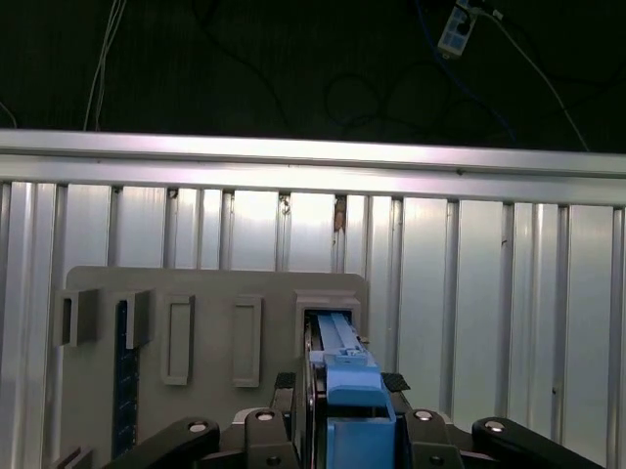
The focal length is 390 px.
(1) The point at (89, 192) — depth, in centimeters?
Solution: 27.5
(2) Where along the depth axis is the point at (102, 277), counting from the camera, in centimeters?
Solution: 26.4
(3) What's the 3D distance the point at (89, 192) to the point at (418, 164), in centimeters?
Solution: 23.5
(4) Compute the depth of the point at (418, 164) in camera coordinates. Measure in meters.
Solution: 0.275
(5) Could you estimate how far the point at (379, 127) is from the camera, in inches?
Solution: 43.8
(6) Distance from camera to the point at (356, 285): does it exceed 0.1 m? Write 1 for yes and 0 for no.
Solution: 1
